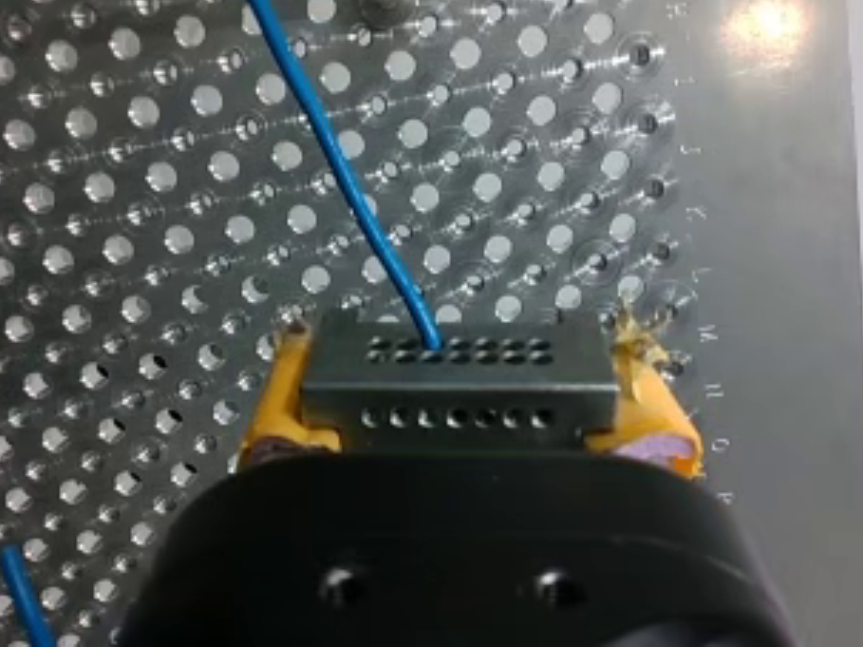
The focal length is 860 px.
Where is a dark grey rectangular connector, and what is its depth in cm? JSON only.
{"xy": [514, 389], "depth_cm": 12.4}
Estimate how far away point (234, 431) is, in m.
0.30
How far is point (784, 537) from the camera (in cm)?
30.8
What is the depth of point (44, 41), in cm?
26.2
